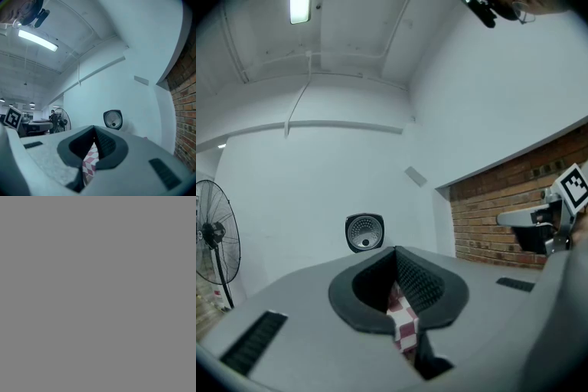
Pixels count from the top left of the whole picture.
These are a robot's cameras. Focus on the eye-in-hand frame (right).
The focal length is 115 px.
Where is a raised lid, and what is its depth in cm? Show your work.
Location: (365, 233)
Edge pixels: (345, 233), (383, 233)
Apparent span = 383 - 345 = 38 px
Physical span ≈ 25.6 cm
Distance = focal length × physical span / apparent span = 115 × 25.6 / 38 = 77.5 cm
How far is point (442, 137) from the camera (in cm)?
88.5
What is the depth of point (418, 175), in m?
1.05
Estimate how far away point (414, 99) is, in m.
1.28
